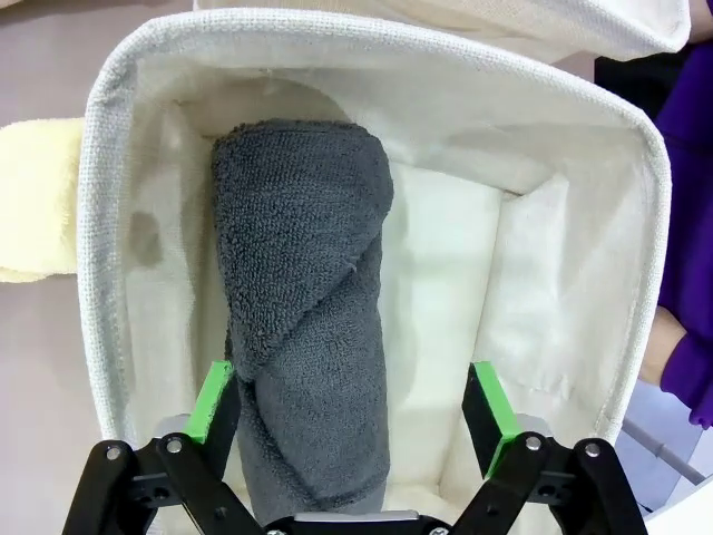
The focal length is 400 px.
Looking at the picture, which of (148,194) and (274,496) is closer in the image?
(148,194)

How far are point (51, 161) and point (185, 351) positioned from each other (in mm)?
113

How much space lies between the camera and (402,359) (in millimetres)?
259

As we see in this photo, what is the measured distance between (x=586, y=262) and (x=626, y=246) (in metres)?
0.032

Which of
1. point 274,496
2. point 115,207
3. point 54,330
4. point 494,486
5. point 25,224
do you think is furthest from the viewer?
point 54,330

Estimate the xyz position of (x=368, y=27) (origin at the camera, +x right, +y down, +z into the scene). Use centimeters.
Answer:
(0.3, -7.1, 10.2)

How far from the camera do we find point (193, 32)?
0.097 metres

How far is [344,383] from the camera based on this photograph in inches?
6.70

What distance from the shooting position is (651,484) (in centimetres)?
157.0

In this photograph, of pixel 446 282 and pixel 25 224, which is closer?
pixel 25 224

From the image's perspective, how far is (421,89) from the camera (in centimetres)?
14.4

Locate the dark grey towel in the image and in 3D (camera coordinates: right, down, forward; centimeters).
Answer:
(306, 302), at (-2.1, 1.1, 16.3)

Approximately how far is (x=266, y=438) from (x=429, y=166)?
6.86 inches

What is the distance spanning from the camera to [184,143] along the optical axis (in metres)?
0.163

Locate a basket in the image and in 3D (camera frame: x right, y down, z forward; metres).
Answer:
(96,223), at (-0.076, -0.015, 0.100)

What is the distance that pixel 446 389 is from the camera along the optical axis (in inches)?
10.73

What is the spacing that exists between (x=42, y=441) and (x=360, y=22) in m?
0.327

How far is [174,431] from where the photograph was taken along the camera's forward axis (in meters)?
0.093

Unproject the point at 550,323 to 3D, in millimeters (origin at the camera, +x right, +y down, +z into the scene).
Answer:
(115, 29, 222)
